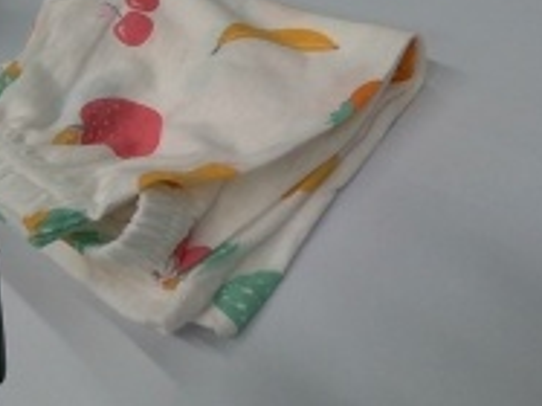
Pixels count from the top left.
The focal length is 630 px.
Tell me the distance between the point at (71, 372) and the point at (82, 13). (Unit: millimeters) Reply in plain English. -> The estimated distance from the point at (82, 13) to the point at (71, 372) is 150 mm.
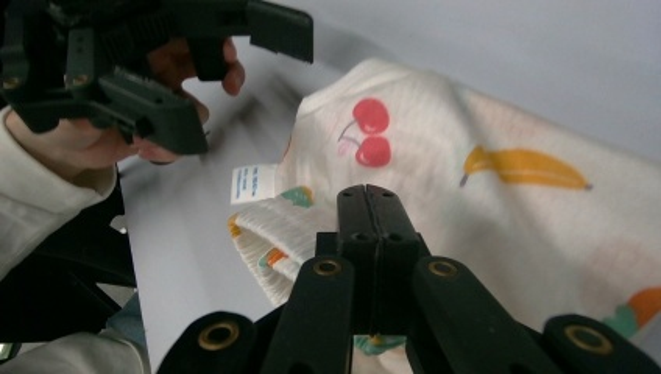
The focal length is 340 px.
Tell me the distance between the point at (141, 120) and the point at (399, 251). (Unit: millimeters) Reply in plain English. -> The estimated distance from the point at (399, 251) to the point at (141, 120) is 120 mm.
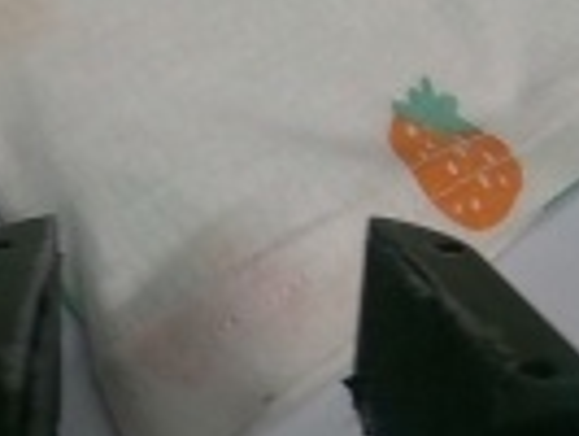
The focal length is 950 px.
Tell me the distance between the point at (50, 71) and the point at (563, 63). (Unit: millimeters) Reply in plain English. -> The estimated distance from the point at (563, 63) to the point at (50, 71) is 106 mm.
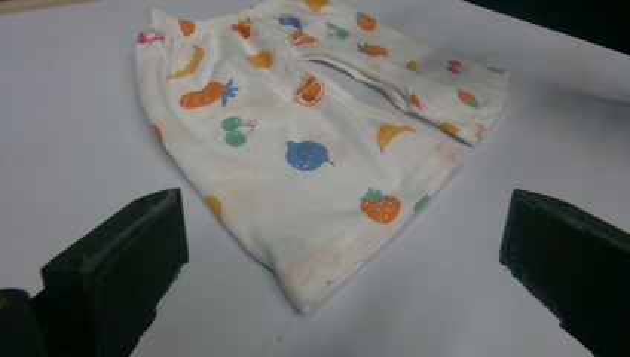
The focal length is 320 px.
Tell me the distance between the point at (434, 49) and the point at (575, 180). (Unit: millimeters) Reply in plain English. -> The estimated distance from the point at (575, 180) to the point at (434, 49) is 202 mm.
